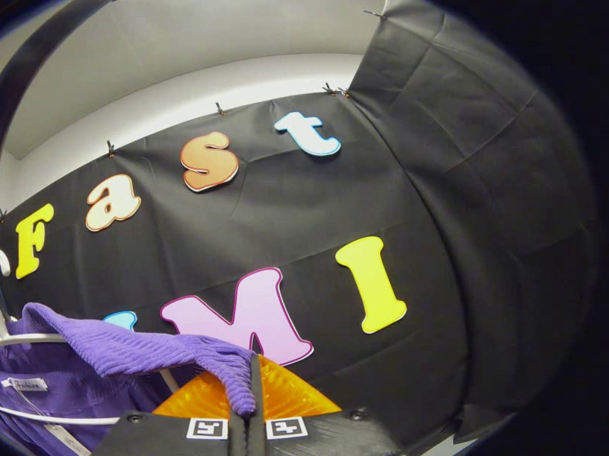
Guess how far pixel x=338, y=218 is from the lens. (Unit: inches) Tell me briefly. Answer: The camera is separated from pixel x=338, y=218 by 26.3 inches.
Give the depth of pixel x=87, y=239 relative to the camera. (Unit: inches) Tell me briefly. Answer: The range from the camera to pixel x=87, y=239 is 20.8 inches.
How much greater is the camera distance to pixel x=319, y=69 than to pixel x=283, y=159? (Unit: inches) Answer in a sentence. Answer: The depth of pixel x=319, y=69 minus the depth of pixel x=283, y=159 comes out to 33.3 inches.
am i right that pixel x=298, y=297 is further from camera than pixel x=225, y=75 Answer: no
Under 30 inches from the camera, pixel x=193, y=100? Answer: no
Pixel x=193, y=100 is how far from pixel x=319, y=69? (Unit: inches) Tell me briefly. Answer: The 3D distance between pixel x=319, y=69 and pixel x=193, y=100 comes to 43.2 inches.
